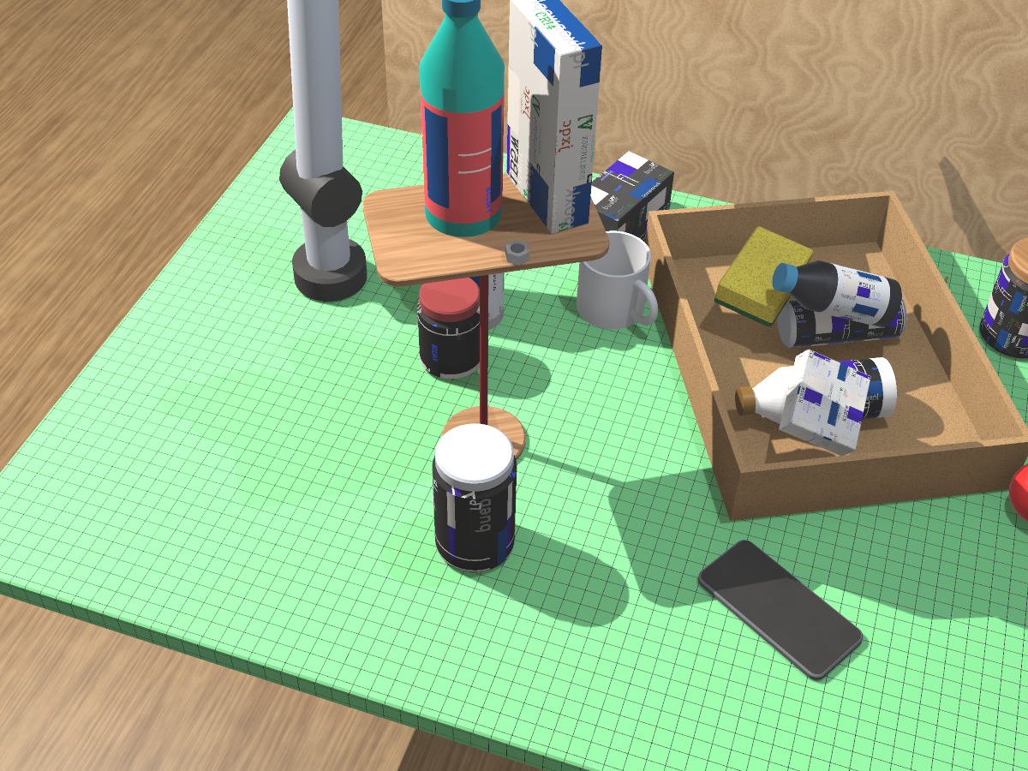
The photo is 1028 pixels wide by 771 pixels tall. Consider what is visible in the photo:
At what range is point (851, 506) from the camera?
132.4 cm

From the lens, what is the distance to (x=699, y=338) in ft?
4.53

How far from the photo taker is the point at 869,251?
159.5cm

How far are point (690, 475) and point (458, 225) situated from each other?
0.39 meters

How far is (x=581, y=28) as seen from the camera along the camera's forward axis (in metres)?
1.04

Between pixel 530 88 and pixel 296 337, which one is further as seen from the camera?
pixel 296 337

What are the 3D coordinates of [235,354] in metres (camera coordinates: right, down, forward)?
(-0.311, -0.035, 1.458)

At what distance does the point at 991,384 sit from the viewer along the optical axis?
53.18 inches

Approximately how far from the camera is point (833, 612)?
1.23 m

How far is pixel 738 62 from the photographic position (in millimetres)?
1897

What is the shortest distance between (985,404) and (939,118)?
639 millimetres

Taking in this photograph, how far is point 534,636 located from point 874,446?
43.1 cm

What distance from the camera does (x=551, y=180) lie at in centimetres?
111.3

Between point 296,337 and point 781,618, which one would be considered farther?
point 296,337

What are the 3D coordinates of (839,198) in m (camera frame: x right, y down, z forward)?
(0.387, -0.222, 1.550)

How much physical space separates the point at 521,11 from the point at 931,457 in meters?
0.59

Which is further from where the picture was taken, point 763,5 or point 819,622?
point 763,5
